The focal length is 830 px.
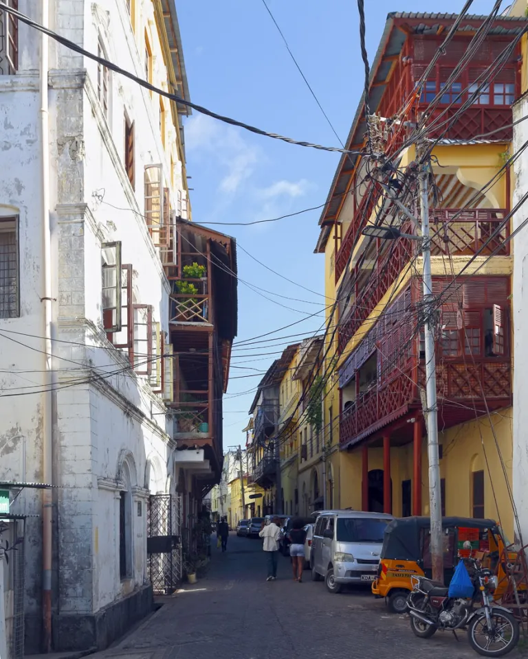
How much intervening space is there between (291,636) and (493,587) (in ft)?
10.3

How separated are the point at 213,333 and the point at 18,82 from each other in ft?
50.4

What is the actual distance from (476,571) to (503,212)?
11.6m

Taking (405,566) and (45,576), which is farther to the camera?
(405,566)

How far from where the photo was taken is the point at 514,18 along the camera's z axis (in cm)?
2166

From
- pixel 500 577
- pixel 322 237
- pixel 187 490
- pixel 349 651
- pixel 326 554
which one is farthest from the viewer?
pixel 322 237

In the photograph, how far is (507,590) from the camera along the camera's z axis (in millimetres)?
12641

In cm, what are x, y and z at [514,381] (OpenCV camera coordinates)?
(488, 101, 1620)

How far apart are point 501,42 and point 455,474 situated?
38.9ft

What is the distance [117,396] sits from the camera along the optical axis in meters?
14.3

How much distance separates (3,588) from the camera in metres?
8.92

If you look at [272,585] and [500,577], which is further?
[272,585]

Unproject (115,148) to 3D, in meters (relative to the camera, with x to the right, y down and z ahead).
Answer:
(-2.70, -3.30, 15.16)

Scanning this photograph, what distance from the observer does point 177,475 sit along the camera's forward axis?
26953 mm

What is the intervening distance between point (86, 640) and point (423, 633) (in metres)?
4.82

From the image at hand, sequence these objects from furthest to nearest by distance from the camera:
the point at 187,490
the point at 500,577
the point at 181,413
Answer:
1. the point at 187,490
2. the point at 181,413
3. the point at 500,577

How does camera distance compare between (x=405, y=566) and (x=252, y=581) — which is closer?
(x=405, y=566)

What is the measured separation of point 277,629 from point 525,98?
10.8 meters

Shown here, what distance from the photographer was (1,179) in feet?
40.8

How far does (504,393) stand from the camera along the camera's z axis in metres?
19.7

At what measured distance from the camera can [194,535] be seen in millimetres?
29984

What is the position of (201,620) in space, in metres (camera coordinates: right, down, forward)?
(-1.10, 5.15, 14.73)

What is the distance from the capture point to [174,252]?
71.4 ft
